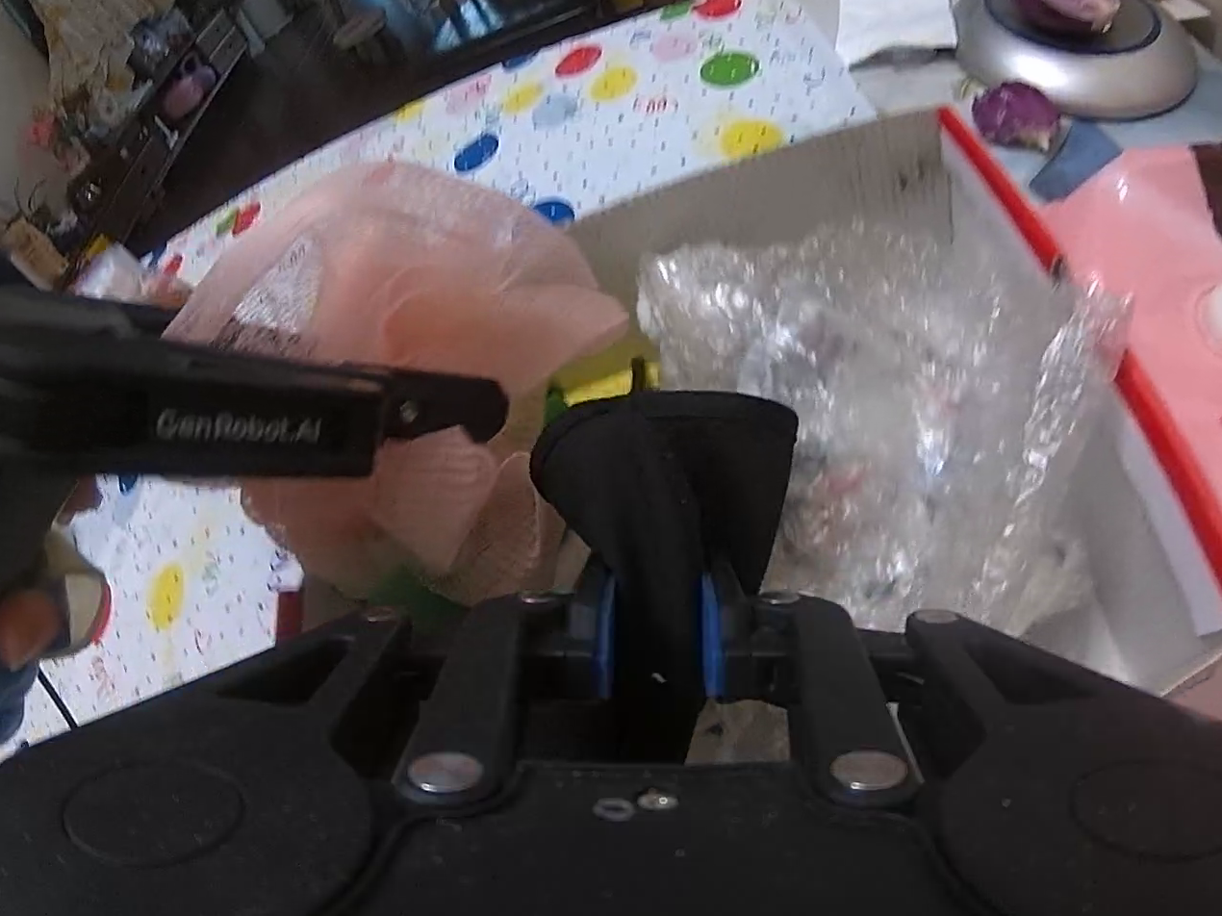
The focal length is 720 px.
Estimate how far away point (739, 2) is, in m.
0.540
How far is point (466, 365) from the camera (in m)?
0.182
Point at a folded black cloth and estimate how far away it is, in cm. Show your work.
Location: (667, 460)
Opposite edges: (616, 740), (673, 390)
Span in pixels = √((673 − 616)² + (740 − 390)²) = 355 px
Physical span ≈ 6.5 cm
Depth = focal length × physical span ÷ span in pixels = 720 × 6.5 ÷ 355 = 13.2 cm
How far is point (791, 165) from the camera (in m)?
0.262
